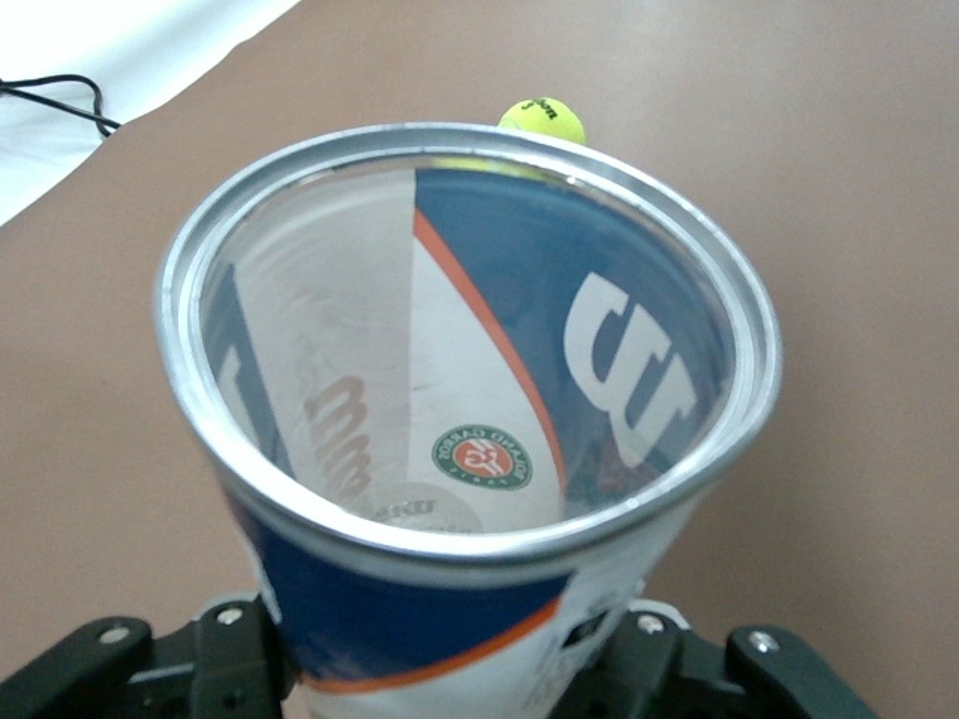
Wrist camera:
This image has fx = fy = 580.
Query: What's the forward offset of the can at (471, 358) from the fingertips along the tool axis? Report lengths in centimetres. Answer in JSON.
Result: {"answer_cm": 0.7}
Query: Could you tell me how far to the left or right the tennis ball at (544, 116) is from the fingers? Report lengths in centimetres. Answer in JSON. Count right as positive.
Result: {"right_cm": 5.1}
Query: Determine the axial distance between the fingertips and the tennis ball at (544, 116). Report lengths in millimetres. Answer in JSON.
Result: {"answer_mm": 247}
